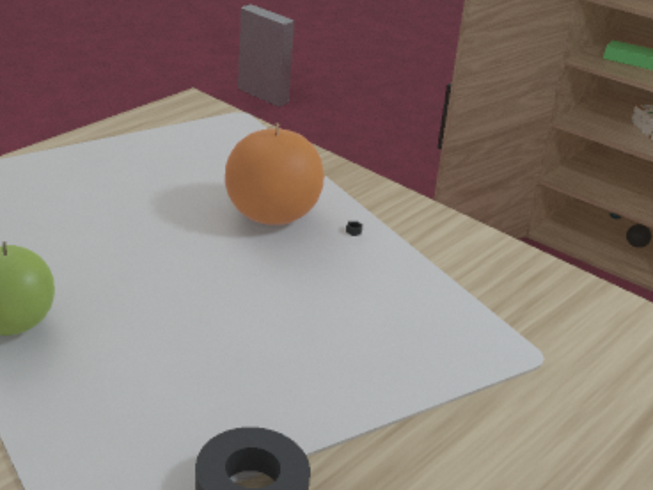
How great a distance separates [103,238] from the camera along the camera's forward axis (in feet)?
2.631

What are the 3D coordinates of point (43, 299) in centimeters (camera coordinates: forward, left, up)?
(67.2, 19.3, -3.7)

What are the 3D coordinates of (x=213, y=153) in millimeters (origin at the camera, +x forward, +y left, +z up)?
(941, 107, 87)

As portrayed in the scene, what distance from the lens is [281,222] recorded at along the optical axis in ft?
2.699

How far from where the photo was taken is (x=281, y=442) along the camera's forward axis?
0.601 metres

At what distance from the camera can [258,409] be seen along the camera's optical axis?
0.651m

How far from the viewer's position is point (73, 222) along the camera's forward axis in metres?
0.818

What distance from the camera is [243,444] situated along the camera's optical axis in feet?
1.957

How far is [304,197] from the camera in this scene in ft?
2.650

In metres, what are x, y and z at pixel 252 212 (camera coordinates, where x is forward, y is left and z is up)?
(0.811, 0.060, 0.027)

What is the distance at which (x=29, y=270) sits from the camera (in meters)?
0.665

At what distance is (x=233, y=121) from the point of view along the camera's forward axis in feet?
3.288

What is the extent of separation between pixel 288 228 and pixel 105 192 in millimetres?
166
